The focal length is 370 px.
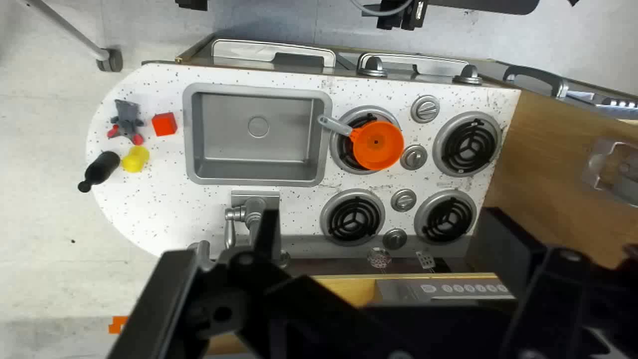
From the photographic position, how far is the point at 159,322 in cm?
8.6

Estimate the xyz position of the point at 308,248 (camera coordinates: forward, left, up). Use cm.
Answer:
(76.2, 1.9, -14.3)

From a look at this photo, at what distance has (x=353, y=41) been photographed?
1.116 metres

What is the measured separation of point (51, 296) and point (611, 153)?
174.6 cm

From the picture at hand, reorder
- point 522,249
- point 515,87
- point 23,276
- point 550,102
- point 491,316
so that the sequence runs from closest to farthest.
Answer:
1. point 491,316
2. point 522,249
3. point 550,102
4. point 515,87
5. point 23,276

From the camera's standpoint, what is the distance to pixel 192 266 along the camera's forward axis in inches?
4.23

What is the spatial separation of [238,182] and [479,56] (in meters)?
0.932

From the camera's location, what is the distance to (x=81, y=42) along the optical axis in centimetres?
92.4

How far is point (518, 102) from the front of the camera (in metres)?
0.673

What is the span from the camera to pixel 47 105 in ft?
3.541

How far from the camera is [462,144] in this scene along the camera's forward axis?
2.269ft

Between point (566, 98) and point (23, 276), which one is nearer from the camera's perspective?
point (566, 98)

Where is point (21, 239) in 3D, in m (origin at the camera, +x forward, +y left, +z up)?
(1.275, 1.032, -0.208)

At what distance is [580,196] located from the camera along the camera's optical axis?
0.543 m

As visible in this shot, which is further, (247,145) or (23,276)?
(23,276)

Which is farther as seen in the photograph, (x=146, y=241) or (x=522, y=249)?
(x=146, y=241)

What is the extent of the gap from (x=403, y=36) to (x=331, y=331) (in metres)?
1.183

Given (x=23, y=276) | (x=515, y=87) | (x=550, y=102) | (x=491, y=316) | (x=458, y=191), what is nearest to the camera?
(x=491, y=316)

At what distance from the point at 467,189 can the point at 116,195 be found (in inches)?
26.57

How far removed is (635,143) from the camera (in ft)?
1.524

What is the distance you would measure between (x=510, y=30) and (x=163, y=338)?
53.70 inches

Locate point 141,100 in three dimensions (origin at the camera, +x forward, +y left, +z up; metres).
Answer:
(0.589, 0.283, 0.126)

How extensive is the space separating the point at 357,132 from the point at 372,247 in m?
0.276
